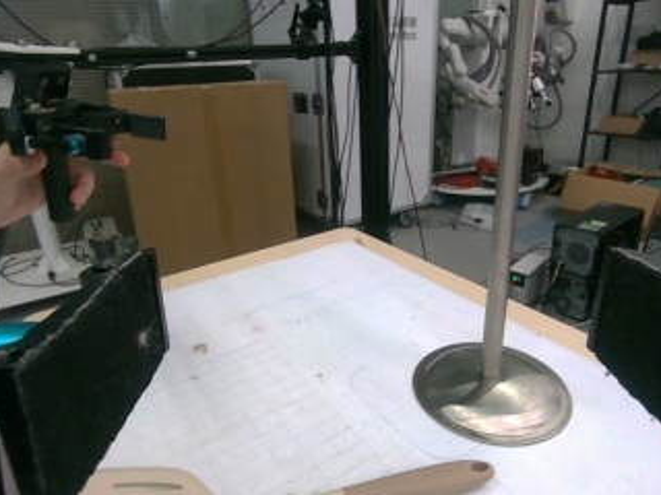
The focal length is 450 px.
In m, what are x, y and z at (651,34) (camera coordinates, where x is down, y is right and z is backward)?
(-1.305, 1.960, -2.726)

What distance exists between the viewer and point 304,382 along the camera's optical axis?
0.47m

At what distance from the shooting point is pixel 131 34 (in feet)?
8.29

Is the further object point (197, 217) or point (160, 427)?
point (197, 217)

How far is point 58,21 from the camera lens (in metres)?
2.34

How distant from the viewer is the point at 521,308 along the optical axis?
23.02 inches

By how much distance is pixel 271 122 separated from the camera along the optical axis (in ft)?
6.68

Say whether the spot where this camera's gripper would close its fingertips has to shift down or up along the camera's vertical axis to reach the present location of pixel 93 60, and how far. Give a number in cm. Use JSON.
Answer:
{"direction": "up", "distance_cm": 46.0}

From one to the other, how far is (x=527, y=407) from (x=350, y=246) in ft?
1.46

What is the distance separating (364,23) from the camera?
4.656 feet

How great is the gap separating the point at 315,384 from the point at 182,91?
166.9 cm

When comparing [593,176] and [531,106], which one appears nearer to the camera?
[593,176]

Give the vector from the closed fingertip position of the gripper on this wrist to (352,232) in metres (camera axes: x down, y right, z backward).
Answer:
(-0.038, 0.035, -0.797)

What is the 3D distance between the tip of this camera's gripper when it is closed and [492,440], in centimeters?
33.8

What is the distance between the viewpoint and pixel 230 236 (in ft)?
6.93

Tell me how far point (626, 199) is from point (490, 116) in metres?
1.08

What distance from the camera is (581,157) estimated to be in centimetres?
311.1

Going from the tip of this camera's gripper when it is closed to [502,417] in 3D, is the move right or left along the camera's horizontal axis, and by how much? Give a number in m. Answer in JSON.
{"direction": "right", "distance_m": 0.146}

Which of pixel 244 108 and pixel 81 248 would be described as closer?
pixel 244 108

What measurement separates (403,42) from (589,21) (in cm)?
159.1

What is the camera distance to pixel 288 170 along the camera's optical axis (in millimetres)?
2149

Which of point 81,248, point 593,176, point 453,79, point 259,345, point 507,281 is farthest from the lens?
point 453,79

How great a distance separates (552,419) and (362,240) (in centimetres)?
51.8

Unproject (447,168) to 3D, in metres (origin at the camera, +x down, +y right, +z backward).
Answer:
(-0.550, 0.807, -3.110)

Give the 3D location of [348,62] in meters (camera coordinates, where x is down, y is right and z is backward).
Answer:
(-0.659, 0.062, -1.596)

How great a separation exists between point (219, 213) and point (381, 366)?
169.2 centimetres

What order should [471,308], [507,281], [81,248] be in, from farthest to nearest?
[81,248], [471,308], [507,281]
